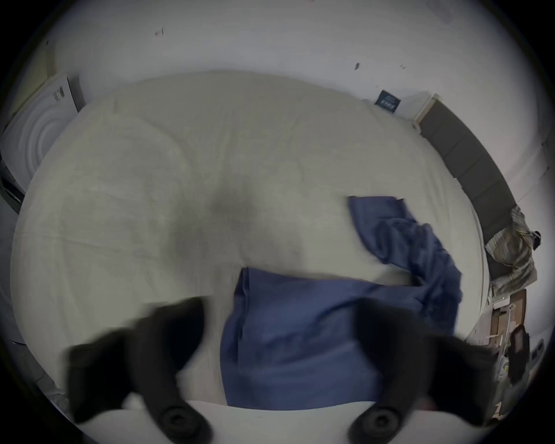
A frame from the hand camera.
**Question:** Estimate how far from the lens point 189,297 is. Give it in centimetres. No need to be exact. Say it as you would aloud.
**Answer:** Fifteen centimetres

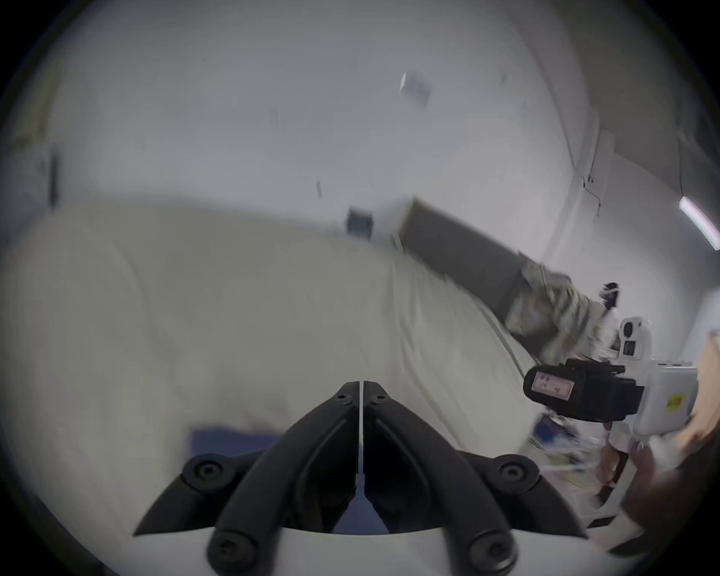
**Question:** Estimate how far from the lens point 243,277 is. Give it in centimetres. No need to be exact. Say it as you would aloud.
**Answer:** Forty-five centimetres

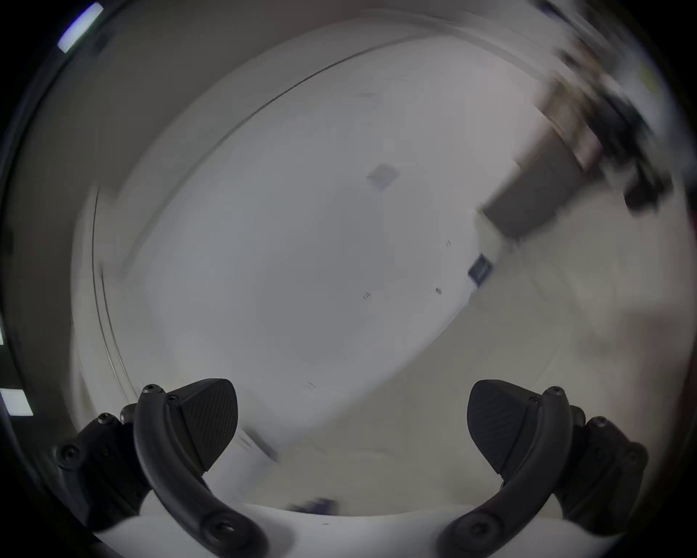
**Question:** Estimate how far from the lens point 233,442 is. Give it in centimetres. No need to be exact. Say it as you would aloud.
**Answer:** Eighty-nine centimetres

